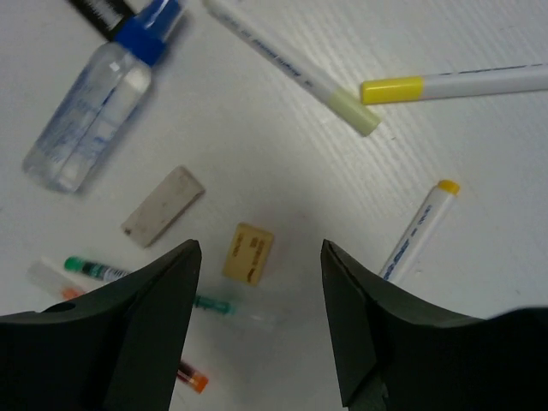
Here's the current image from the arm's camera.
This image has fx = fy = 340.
Q1. Depth reading at the white eraser located at (163,205)?
A1. 20.3 cm.

Q2. I want to know how far the beige eraser located at (248,253) is from the white eraser located at (163,205).
A2. 6.0 cm.

Q3. More than 29 cm between the camera and the surface at (51,48)?
A3. No.

Q4. As seen in the photo, which lies farther from the camera: the green-ended pen located at (94,269) or the surface at (416,37)?
A4. The green-ended pen located at (94,269).

